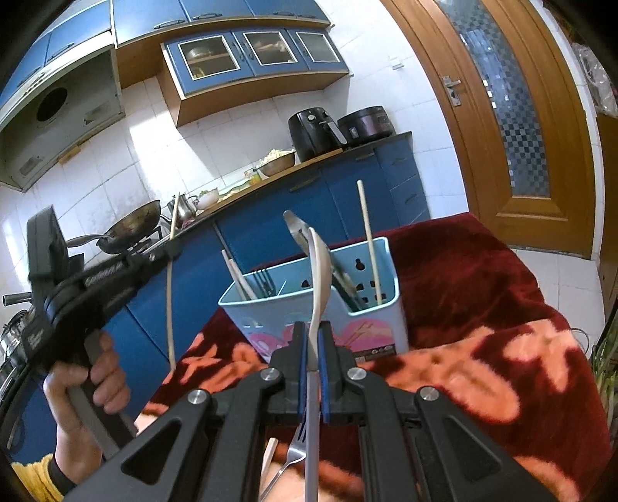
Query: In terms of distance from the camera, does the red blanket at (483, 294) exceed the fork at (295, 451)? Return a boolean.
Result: true
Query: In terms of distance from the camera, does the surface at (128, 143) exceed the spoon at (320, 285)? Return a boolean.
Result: true
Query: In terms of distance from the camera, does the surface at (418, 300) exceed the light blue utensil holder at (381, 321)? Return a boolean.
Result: true
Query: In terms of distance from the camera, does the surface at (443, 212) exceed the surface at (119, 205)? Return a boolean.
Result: true
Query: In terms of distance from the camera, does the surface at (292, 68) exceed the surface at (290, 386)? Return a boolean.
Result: true
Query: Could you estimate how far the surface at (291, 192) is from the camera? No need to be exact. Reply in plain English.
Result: Its depth is about 83 cm.
